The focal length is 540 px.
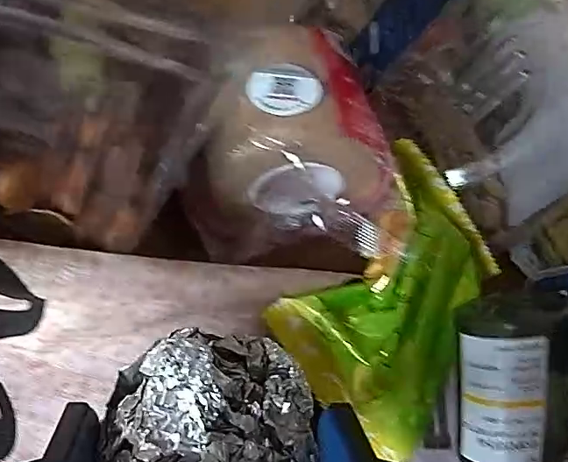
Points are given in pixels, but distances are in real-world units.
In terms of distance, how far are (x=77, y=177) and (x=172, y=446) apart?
5.1cm

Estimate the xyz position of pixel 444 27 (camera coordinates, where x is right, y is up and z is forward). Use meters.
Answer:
(0.050, 0.062, 0.152)

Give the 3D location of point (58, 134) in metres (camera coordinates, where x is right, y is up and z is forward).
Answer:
(-0.035, 0.016, 0.080)

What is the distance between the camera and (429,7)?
15.5cm

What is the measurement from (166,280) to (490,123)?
0.368 ft

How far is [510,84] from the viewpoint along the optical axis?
148 millimetres

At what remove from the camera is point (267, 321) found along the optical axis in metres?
0.141

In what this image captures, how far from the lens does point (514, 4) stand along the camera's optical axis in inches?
5.25

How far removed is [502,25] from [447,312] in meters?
0.089

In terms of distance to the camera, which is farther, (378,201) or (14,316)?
(378,201)

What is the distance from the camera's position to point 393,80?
0.168m

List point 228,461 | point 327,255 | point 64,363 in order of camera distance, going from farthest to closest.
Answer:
point 327,255 > point 64,363 > point 228,461

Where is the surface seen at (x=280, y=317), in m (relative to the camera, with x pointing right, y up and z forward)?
(-0.001, -0.023, 0.141)

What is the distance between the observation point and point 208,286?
12.0 cm

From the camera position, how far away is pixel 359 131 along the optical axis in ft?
0.481

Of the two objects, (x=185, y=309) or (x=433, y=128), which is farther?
(x=433, y=128)

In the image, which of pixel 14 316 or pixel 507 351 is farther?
pixel 507 351

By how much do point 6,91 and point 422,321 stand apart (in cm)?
13.1

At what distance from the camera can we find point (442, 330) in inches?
6.39

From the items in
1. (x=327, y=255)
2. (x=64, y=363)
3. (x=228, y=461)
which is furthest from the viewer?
(x=327, y=255)

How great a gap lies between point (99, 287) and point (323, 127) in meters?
0.073

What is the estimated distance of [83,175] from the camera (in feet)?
0.296
